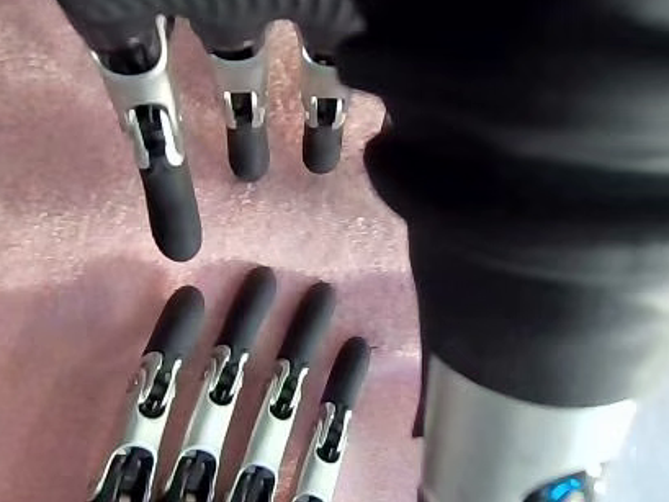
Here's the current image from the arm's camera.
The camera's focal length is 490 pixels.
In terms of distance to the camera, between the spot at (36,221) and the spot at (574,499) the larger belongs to the spot at (36,221).
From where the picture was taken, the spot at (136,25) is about 88 millimeters away.
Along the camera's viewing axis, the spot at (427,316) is 72 millimeters out.
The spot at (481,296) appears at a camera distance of 62 millimeters.
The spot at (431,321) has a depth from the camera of 72 millimeters.
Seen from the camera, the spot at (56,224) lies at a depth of 192 millimeters.
